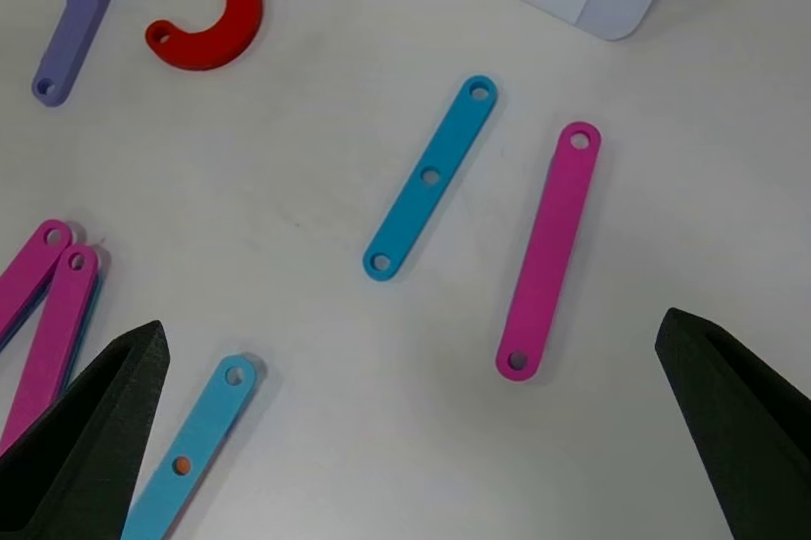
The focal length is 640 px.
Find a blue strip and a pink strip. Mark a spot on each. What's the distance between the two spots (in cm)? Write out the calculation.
Blue strip: at (413, 207), depth ≈ 32.0 cm
Pink strip: at (531, 312), depth ≈ 30.3 cm
Difference in the image plane ≈ 7.7 cm
Depth difference = 32.0 - 30.3 = 1.7 cm
Distance = √(difference in the image plane² + depth difference²) = √(7.7² + 1.7²) = 7.9 cm
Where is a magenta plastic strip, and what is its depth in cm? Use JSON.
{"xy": [8, 300], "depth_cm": 32.9}
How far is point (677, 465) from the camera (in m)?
0.30
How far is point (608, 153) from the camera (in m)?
0.32
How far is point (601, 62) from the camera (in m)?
0.33
